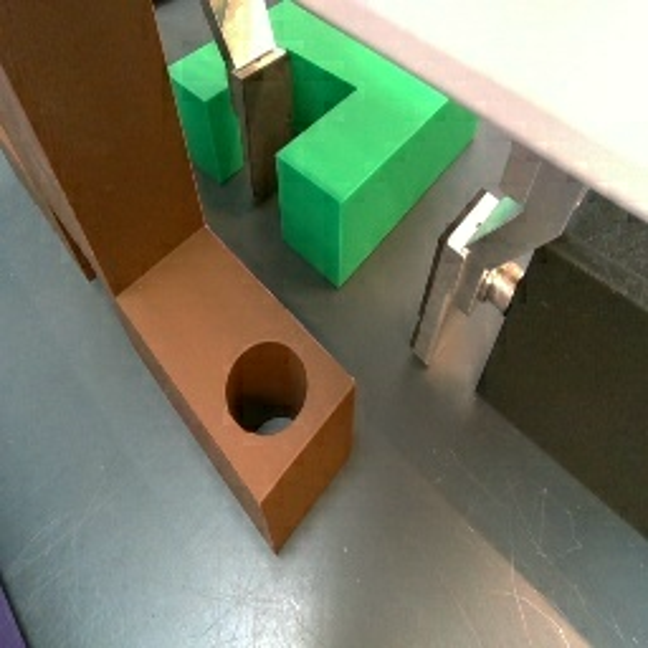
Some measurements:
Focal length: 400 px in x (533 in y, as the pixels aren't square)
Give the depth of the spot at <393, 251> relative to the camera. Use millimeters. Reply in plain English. The spot at <393, 251> lies at roughly 156 mm from the camera.
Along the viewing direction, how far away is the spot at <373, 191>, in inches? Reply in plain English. The spot at <373, 191> is at a depth of 5.3 in.
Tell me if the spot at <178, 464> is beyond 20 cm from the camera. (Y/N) N
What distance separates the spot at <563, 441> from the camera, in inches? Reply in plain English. The range from the camera to the spot at <563, 441> is 4.3 in.
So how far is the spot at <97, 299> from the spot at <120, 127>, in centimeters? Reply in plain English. From the spot at <97, 299> to the spot at <120, 127> it is 7.4 cm.
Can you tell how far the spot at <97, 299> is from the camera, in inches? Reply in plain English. Relative to the camera, the spot at <97, 299> sits at a depth of 5.8 in.
